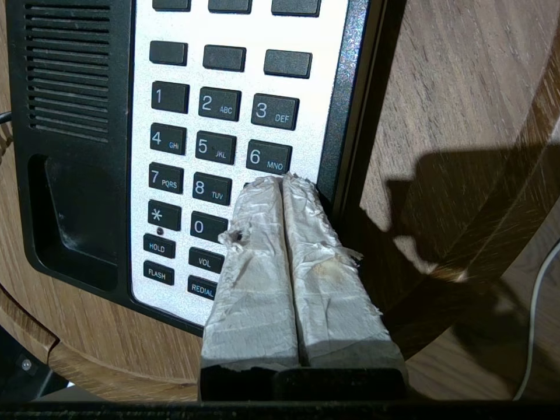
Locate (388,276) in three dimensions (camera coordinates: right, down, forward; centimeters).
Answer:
(4.6, 2.9, 16.5)

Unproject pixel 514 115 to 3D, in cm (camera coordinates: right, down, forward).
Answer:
(8.3, -3.4, 14.1)

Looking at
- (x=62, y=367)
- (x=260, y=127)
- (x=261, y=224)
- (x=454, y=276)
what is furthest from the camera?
(x=62, y=367)

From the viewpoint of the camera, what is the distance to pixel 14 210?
22.9 cm

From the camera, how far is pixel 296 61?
0.387ft

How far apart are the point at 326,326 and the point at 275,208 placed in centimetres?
4.2

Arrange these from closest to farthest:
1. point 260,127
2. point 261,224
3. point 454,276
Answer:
point 261,224 < point 260,127 < point 454,276

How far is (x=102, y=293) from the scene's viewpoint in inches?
6.81

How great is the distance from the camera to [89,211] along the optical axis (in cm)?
17.1

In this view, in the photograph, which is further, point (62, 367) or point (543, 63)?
point (62, 367)

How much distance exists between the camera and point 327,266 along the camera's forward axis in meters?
0.091

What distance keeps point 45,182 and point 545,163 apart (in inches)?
8.26

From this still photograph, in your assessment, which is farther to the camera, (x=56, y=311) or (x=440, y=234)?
(x=56, y=311)

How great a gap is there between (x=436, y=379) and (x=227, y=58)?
0.797 m

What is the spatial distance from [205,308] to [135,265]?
3.8cm

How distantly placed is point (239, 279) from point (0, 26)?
24.3 centimetres

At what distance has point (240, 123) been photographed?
12.9cm

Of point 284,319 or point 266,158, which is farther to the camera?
point 266,158

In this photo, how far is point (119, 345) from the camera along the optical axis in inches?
8.39

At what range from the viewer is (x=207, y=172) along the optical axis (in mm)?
138

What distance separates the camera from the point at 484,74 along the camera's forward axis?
0.143 meters

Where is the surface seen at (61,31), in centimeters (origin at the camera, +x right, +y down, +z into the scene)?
(-8.8, -7.2, 14.4)

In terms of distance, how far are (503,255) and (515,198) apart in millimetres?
21
